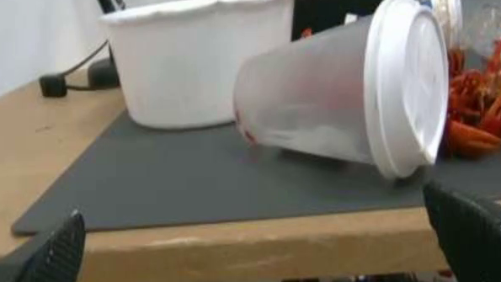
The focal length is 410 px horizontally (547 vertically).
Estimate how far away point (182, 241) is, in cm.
25.3
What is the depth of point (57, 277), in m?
0.100
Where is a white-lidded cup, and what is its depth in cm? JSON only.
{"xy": [343, 90], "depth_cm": 25.5}
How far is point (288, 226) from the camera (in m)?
0.250
